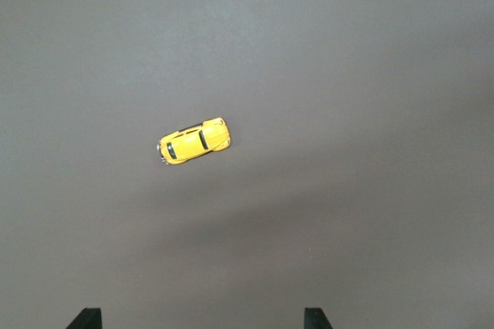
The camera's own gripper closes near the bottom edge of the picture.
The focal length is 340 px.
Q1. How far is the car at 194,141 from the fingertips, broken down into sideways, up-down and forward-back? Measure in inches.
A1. For the jaws to reach the car at 194,141, they need to travel 1.4 inches left, 3.7 inches up and 13.5 inches forward.

